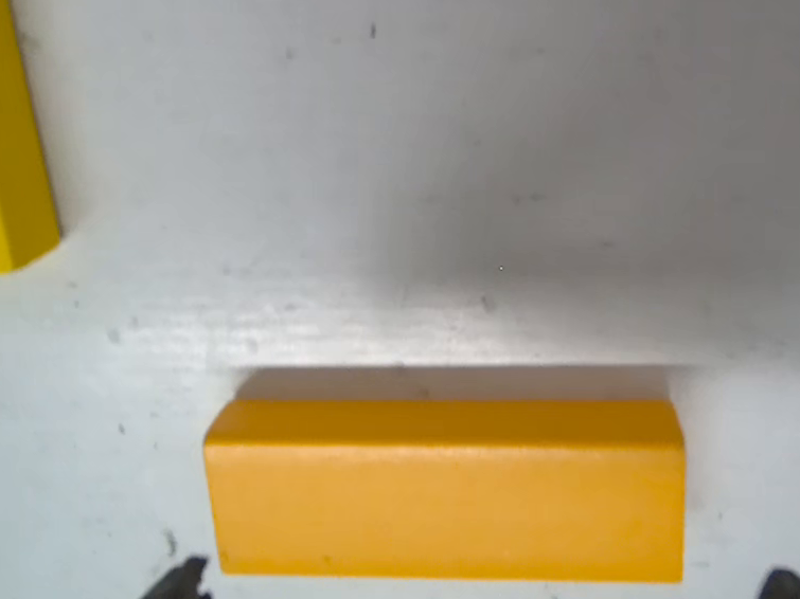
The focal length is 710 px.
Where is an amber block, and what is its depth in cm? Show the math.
Pixel: (445, 489)
Endpoints: (210, 491), (683, 491)
Apparent size = 683 - 210 = 473 px
Physical size ~ 8.7 cm
Distance = focal length * physical size / apparent size = 710 * 8.7 / 473 = 13.1 cm
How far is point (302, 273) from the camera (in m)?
0.139
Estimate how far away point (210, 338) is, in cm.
14.4
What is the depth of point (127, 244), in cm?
14.0
